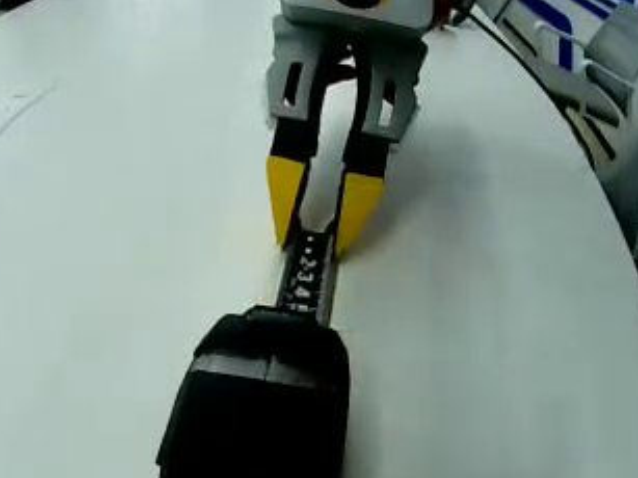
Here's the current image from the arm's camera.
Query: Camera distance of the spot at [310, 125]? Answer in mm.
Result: 238 mm
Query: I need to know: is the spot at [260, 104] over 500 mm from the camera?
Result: Nope
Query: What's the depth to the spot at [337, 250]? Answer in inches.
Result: 9.6 in
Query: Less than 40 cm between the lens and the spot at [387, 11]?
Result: Yep
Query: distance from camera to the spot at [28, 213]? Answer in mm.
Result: 265 mm
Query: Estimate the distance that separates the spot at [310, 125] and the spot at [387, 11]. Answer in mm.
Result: 78 mm
